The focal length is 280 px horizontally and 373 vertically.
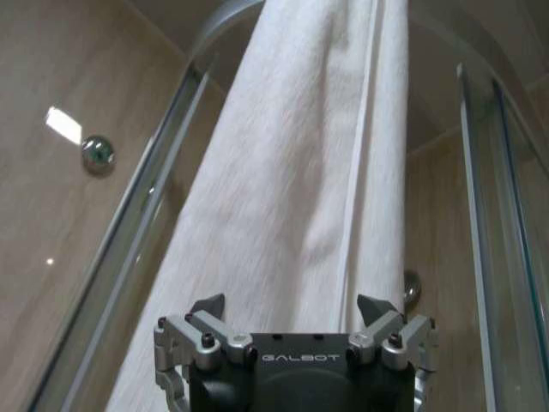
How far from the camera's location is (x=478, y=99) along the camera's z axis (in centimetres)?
50.7

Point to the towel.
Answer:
(309,197)
